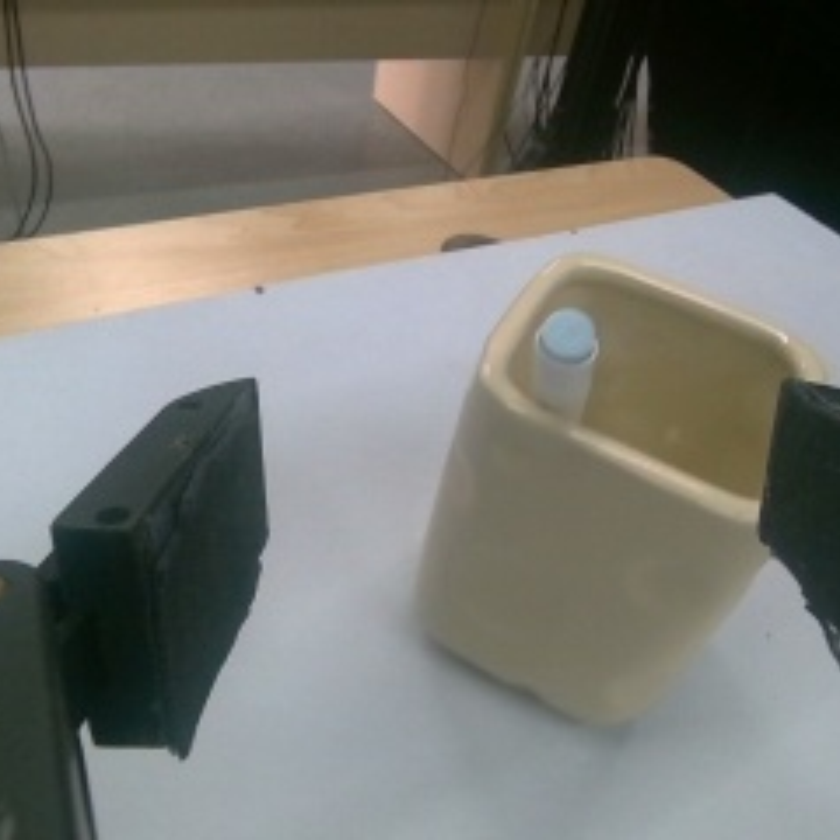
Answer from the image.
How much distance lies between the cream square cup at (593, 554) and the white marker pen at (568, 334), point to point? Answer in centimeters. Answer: 6.1 centimeters
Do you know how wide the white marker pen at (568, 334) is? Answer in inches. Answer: 0.4 inches
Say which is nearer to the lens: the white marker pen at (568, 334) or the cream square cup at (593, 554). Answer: the white marker pen
